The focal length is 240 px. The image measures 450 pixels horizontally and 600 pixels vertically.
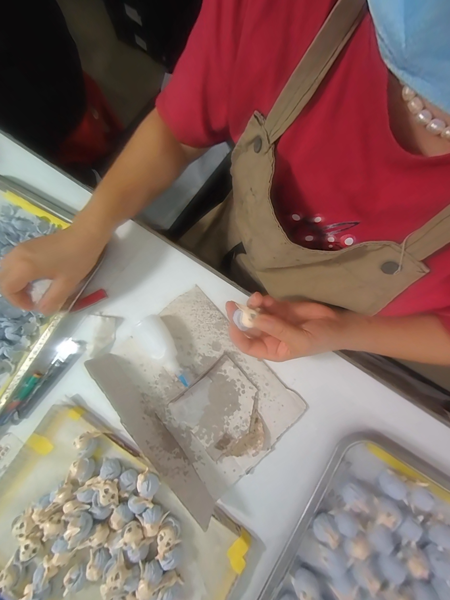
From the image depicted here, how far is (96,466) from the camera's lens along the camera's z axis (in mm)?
309

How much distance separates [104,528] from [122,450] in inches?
3.06

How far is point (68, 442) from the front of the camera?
31.3cm

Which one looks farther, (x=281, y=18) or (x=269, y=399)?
(x=269, y=399)

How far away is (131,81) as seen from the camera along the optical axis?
1.242 meters

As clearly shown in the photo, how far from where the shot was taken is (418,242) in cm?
19.0

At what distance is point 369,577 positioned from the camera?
0.869 ft

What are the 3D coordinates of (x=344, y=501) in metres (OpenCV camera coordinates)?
(0.147, 0.248, 0.294)

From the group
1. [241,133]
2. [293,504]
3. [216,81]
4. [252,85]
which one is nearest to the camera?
[252,85]

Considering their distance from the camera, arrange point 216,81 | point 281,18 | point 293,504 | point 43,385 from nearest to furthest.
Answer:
point 281,18 → point 216,81 → point 293,504 → point 43,385

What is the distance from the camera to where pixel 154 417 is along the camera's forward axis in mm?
315

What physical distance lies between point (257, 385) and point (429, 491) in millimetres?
230

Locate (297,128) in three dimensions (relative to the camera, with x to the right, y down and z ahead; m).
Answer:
(0.062, -0.146, 0.204)

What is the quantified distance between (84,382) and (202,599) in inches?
11.87

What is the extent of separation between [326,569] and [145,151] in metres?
0.557

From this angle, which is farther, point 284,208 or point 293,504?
point 293,504

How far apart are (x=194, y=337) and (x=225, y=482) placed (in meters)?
0.190

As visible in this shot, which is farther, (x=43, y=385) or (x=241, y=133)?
(x=43, y=385)

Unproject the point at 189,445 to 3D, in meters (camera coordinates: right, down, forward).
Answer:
(-0.046, 0.191, 0.314)

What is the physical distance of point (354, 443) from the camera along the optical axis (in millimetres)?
304

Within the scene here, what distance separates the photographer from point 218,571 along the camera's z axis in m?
0.288

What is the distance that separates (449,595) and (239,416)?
28.4cm

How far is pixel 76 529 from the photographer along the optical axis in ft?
0.877
